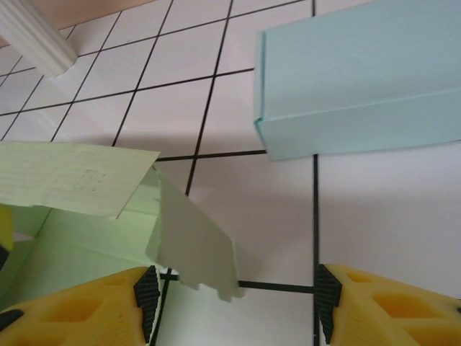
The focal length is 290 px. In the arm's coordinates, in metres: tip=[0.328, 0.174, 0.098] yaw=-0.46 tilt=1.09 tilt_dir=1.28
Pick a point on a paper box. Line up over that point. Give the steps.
Paper box: pixel (114, 233)
Going straight down, the gripper lands at: (286, 318)
Gap right in the image ≈ -0.134 m
Gap up in the image ≈ 0.070 m
Image right, in the arm's axes = (cos(yaw), sin(yaw)) = (cos(-0.46), sin(-0.46)) = (0.896, -0.444)
Image up, in the arm's axes = (-sin(yaw), cos(yaw)) = (0.444, 0.896)
Move = gap right × image right + gap up × image up = -0.134 × (0.896, -0.444) + 0.070 × (0.444, 0.896) = (-0.089, 0.122) m
Goal = tip + move = (0.328, 0.174) + (-0.089, 0.122) = (0.239, 0.296) m
Length of the move = √((-0.089)² + 0.122²) = 0.151 m
Lined up before the move (within 0.02 m)? 0.151 ≥ 0.02, so no
